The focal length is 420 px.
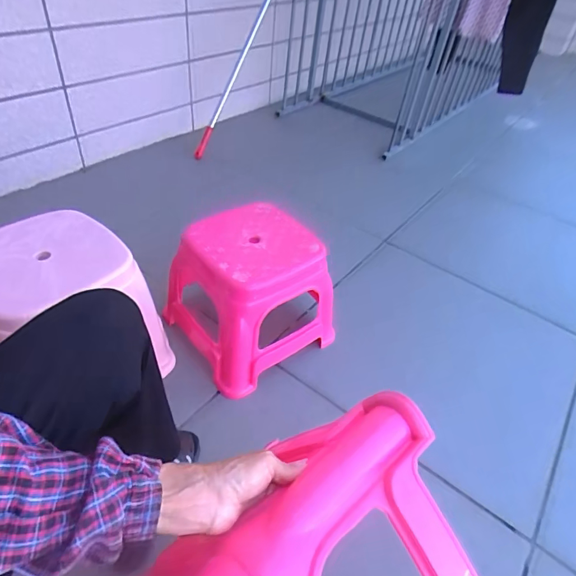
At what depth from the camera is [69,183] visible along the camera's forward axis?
130.6 centimetres

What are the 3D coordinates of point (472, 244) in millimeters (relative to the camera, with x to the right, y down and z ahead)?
(559, -132, 1289)

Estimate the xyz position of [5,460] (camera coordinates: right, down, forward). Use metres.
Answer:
(-0.190, 0.116, 0.285)

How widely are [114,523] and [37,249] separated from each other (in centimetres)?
53.3

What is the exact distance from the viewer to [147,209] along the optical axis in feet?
4.926

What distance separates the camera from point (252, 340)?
798 mm

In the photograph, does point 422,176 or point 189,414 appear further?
point 422,176

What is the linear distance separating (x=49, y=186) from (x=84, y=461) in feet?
3.894

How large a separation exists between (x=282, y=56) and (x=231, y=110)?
0.927ft

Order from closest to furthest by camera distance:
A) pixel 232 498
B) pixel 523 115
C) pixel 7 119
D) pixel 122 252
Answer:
1. pixel 232 498
2. pixel 122 252
3. pixel 7 119
4. pixel 523 115

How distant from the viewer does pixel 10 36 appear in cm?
94.2

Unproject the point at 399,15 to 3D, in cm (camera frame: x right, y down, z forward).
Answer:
(48.1, -118.0, 183.7)

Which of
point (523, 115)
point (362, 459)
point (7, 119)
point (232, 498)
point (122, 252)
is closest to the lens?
point (232, 498)

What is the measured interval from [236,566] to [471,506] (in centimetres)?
56.7

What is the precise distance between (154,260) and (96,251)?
0.896m

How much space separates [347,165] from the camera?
160.2cm

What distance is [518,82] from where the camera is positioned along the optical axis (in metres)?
1.713

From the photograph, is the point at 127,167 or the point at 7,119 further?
the point at 127,167

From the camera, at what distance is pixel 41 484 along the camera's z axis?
0.958ft

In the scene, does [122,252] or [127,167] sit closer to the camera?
[122,252]

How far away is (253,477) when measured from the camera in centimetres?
36.7

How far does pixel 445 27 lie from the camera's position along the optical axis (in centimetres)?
138.2

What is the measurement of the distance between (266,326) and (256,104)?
1092 mm
